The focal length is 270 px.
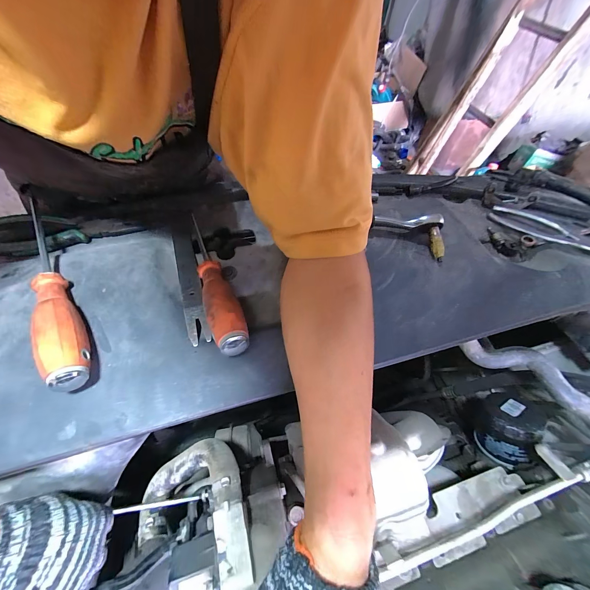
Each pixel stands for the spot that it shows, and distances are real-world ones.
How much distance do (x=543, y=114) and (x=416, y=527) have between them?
7.668ft

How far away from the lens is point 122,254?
306 millimetres

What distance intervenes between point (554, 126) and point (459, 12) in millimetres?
914

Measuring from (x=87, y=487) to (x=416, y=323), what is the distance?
0.368m

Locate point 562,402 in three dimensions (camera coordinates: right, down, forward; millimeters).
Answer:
(356, 143, 361)

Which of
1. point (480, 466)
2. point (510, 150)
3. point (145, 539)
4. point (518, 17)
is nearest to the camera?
point (145, 539)

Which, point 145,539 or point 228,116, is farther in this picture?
point 145,539

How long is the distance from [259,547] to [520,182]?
61.4cm

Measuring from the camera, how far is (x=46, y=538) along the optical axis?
20.2cm

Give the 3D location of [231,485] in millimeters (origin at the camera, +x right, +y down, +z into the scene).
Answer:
(-60, 180, 257)

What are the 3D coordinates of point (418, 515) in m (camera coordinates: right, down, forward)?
(0.142, 0.254, 0.313)

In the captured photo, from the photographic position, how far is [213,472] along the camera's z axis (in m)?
0.265

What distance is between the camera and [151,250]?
31.1cm

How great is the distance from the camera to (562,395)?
0.354 metres

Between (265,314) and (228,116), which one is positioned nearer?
(228,116)

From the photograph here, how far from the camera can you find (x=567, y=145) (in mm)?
1457

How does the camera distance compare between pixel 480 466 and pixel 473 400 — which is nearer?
pixel 480 466

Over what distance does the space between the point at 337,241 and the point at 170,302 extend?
6.87 inches

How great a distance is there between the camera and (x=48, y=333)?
21.3 cm

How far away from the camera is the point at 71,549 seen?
0.209 metres

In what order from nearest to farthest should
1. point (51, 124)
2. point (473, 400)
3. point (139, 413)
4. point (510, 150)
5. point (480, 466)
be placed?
point (51, 124)
point (139, 413)
point (480, 466)
point (473, 400)
point (510, 150)

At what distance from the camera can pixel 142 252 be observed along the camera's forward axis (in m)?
0.307

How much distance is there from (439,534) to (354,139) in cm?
41.0
